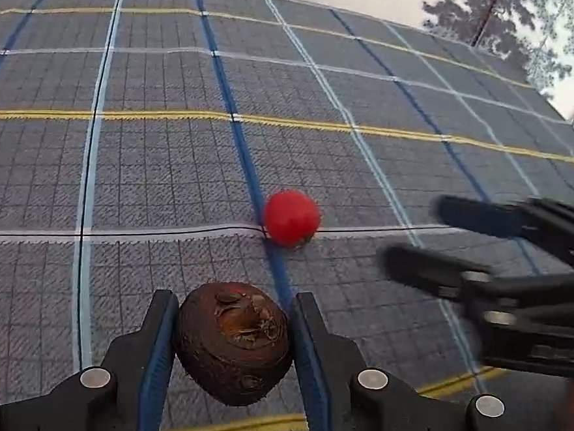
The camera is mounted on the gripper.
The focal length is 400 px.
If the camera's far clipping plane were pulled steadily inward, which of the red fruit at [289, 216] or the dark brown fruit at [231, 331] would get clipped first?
The red fruit
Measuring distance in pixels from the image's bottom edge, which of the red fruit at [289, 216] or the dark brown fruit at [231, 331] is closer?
The dark brown fruit
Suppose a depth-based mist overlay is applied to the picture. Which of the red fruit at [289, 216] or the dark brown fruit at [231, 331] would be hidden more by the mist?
The red fruit
